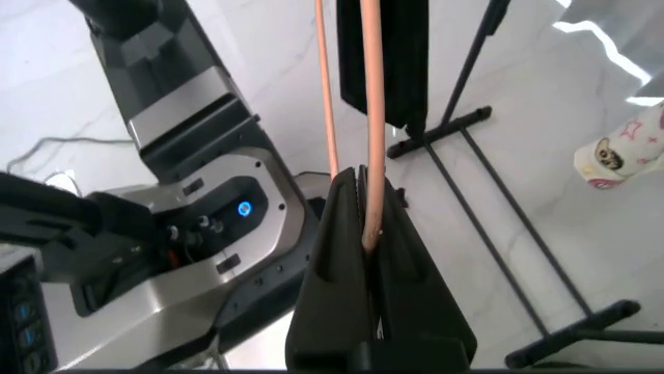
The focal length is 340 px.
i need the depth for the spot at (248, 75)

1334 mm or so.

Would you say the spot at (491, 251) or the spot at (241, 210) is farther from the camera?

The spot at (491, 251), by depth.

The spot at (488, 326) is less than 1600 mm from camera, true? Answer yes or no.

yes

Calculate the distance from the spot at (488, 326) to the spot at (453, 206).

It's about 370 mm.

What's the z-distance of the spot at (570, 36) from the camera?

1224 mm from the camera.

